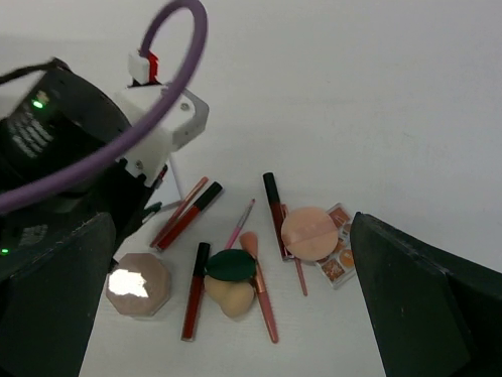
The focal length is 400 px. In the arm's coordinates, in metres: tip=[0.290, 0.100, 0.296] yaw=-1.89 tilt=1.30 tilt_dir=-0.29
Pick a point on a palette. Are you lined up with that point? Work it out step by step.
Palette: pixel (337, 267)
Going straight down, the gripper lands at: (266, 306)
Error right in the image: about 0.075 m
Error up in the image: about 0.036 m
Image right, in the arm's axes = (cos(yaw), sin(yaw)) = (cos(-1.89), sin(-1.89)) = (-0.314, -0.949)
Image up, in the arm's axes = (-sin(yaw), cos(yaw)) = (0.949, -0.314)
Move = error right * image right + error up * image up = 0.075 * (-0.314, -0.949) + 0.036 * (0.949, -0.314) = (0.011, -0.082) m
New position = tip + move = (0.290, 0.100) + (0.011, -0.082) = (0.301, 0.018) m
Distance to move = sqrt(0.011^2 + (-0.082)^2) = 0.083 m
Lined up (within 0.02 m)? 0.083 >= 0.02, so no
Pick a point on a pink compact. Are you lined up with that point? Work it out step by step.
Pink compact: pixel (309, 232)
Going straight down, the gripper lands at: (266, 306)
Error right in the image: about 0.050 m
Error up in the image: about 0.072 m
Image right, in the arm's axes = (cos(yaw), sin(yaw)) = (cos(-1.89), sin(-1.89)) = (-0.314, -0.949)
Image up, in the arm's axes = (-sin(yaw), cos(yaw)) = (0.949, -0.314)
Move = error right * image right + error up * image up = 0.050 * (-0.314, -0.949) + 0.072 * (0.949, -0.314) = (0.053, -0.070) m
New position = tip + move = (0.290, 0.100) + (0.053, -0.070) = (0.343, 0.030) m
Distance to move = sqrt(0.053^2 + (-0.070)^2) = 0.088 m
Lined up (within 0.02 m)? 0.088 >= 0.02, so no
